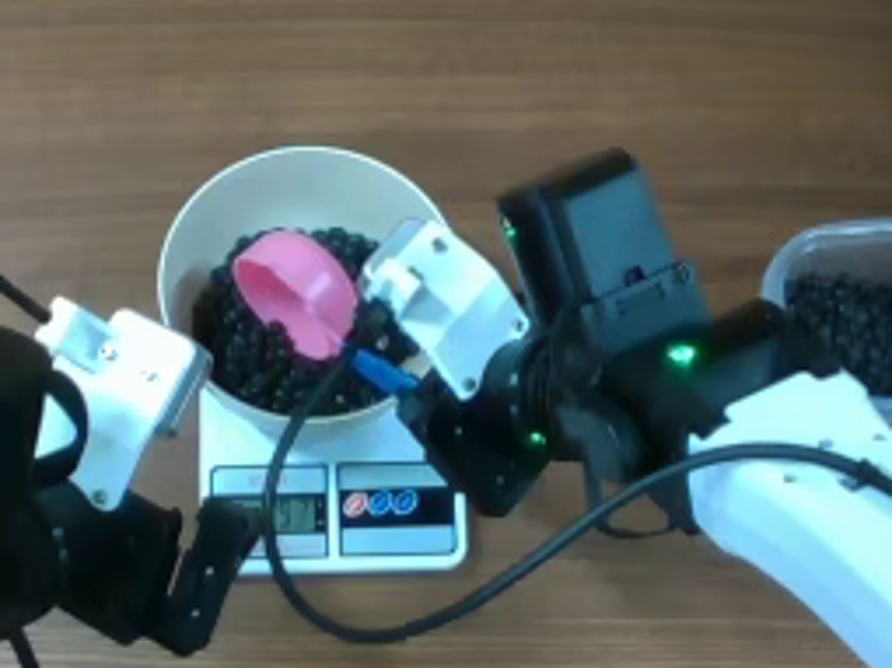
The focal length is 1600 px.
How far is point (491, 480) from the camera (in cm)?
75.5
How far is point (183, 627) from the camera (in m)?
0.681
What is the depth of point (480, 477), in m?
0.752
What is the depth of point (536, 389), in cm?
70.7
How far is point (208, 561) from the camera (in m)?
0.669
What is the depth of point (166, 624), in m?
0.684
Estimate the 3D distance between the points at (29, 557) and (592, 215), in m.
0.259
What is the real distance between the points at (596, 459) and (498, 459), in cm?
13.0
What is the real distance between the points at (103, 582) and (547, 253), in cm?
22.9
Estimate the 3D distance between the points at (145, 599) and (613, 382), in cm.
20.9
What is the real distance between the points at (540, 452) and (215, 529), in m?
0.162
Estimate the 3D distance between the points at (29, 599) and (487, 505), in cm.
24.0
